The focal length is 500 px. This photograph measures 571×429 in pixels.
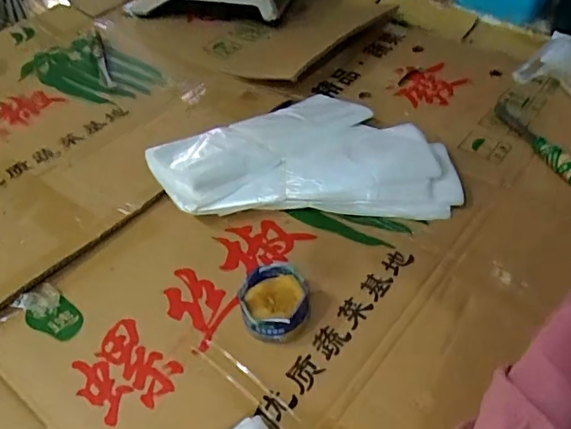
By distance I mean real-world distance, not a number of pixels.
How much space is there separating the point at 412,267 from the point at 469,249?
3.03 inches

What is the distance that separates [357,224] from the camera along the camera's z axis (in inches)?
24.08

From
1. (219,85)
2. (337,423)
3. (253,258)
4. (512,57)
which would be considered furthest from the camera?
(512,57)

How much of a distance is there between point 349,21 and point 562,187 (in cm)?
55.4

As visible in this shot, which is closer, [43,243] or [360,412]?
[360,412]

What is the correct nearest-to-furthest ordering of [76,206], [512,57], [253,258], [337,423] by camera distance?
1. [337,423]
2. [253,258]
3. [76,206]
4. [512,57]

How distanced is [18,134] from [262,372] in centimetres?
56.2

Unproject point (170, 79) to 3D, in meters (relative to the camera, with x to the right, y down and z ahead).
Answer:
(-0.202, -0.238, 0.892)

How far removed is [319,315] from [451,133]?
385mm

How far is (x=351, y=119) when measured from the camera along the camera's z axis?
2.403 ft

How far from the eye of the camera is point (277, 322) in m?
0.473

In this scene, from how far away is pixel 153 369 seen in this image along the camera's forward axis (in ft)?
1.630

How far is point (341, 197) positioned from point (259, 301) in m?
0.195

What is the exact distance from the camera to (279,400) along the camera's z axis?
1.509 ft

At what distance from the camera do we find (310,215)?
2.059ft

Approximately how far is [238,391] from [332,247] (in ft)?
0.659

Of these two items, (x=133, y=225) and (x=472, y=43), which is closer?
(x=133, y=225)

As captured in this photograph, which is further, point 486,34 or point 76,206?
point 486,34

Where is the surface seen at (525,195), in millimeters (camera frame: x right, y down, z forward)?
(319, -25, 648)

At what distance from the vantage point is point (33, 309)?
55.7 cm

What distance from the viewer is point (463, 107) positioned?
794 millimetres

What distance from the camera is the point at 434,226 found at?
0.600 meters

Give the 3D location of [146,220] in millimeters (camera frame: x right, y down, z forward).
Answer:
(-175, 8, 634)
